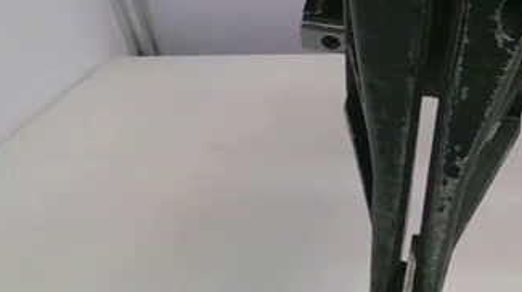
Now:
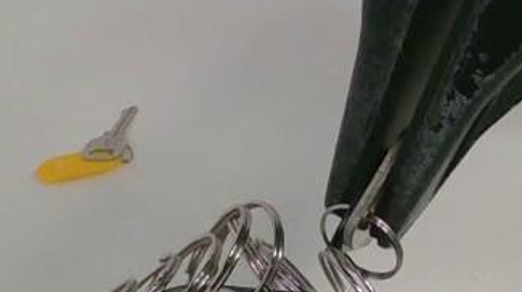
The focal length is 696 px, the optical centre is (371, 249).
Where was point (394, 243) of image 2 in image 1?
moved
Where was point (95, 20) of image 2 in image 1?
[80, 232]
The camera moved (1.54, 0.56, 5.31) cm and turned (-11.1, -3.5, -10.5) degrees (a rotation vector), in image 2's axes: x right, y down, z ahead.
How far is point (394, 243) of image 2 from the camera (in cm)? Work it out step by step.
In image 1: it moved, so can't triangulate
Depth by eye ≈ 12.8 cm
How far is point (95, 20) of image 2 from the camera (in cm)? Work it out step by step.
In image 1: (80, 232)
Lens distortion: small
Without the rotation = (80, 232) rotated by (11.1, 3.5, 10.5) degrees = (141, 47)
Disparity in x = 141 − 95 = 46 px
Pixels from centre = 141 − 371 = -230 px
Depth = (focal length × move right − pixels from centre × move ahead) ÷ disparity = (696 × 1.54 − (-230) × 5.31) ÷ 46 = (1071.84 − (-1221.3)) ÷ 46 = 2293.14 ÷ 46 = 49.9 cm
